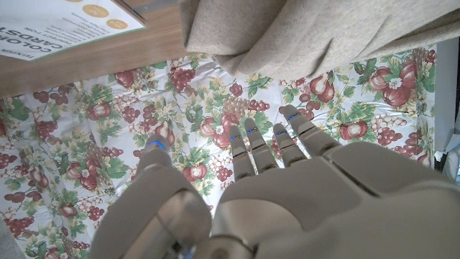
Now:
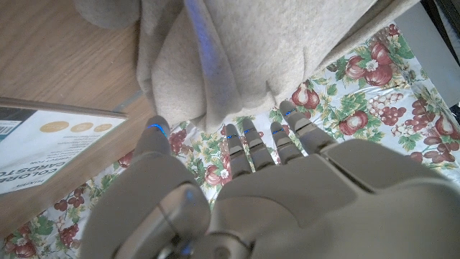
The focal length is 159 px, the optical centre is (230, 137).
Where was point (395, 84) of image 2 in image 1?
[406, 110]
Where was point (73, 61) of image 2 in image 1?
out of view
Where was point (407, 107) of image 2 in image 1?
[404, 135]
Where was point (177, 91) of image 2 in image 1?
[231, 10]
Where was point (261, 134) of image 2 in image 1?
[267, 106]
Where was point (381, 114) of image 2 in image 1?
[379, 132]
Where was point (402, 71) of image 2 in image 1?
[417, 100]
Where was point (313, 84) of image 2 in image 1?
[335, 78]
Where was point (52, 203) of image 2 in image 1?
[31, 91]
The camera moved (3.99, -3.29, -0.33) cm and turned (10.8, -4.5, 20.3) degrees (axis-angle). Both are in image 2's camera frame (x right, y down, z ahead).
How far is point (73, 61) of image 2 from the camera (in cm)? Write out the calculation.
Match in image 1: out of view, so can't triangulate
Estimated depth ~ 18.6 cm
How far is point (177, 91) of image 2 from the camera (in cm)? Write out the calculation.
Match in image 1: (231, 10)
Lens distortion: small, but non-square pixels can throw off triangulation
Estimated depth ~ 18.3 cm
